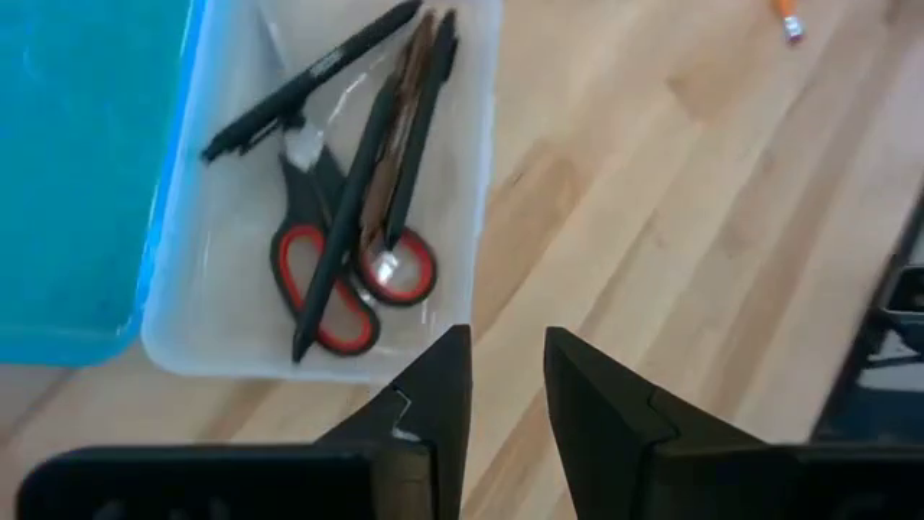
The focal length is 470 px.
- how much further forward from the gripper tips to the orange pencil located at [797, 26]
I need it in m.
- Still 0.305 meters.
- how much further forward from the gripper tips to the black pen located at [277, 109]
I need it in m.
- Still 0.143 meters.
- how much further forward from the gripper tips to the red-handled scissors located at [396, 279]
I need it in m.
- Still 0.136 meters.
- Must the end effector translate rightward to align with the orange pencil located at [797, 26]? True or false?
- true
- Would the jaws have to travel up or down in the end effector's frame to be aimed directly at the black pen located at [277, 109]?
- It's up in the gripper's frame.
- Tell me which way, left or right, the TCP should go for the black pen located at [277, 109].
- Left, no doubt.
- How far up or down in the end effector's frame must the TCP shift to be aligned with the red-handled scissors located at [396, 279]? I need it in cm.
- You'd move 3.7 centimeters down.
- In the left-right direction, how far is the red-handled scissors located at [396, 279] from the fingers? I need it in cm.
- Looks like 4.8 centimeters left.
